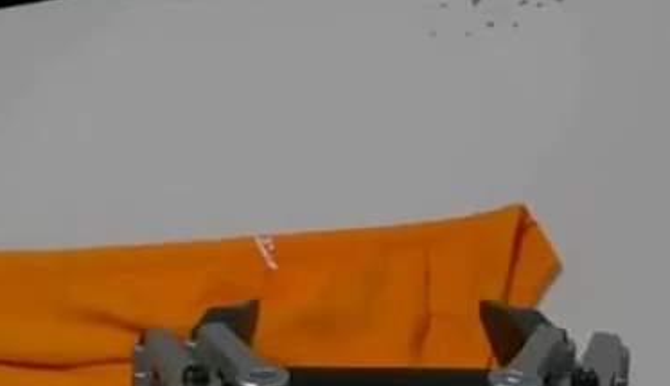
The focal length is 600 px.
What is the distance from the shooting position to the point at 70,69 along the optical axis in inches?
24.01

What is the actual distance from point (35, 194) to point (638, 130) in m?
0.451

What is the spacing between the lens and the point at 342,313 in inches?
12.95

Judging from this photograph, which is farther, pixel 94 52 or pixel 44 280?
pixel 94 52

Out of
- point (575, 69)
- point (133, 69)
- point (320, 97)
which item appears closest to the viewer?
point (575, 69)

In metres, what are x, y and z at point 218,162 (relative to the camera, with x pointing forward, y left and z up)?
(0.453, 0.089, 0.023)

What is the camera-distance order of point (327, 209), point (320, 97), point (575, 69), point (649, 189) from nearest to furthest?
point (649, 189), point (327, 209), point (575, 69), point (320, 97)

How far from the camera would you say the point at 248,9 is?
60.7cm

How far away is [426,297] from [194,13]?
43.9 centimetres

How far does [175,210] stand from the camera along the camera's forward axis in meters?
0.428

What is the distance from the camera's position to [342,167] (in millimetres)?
418

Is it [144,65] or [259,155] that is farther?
[144,65]

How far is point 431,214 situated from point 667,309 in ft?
0.452

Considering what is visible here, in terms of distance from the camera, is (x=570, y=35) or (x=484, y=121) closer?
(x=484, y=121)

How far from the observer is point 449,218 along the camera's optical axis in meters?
0.365

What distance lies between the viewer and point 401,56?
1.605ft

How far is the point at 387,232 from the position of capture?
36.3 centimetres

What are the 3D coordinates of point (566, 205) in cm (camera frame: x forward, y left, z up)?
(35.1, -13.8, -0.7)

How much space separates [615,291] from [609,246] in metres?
0.029

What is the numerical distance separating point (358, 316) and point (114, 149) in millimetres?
281

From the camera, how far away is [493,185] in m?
0.374

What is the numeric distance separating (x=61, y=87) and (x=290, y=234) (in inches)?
13.64

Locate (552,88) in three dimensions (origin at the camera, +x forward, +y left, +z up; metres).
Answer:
(0.421, -0.155, 0.075)
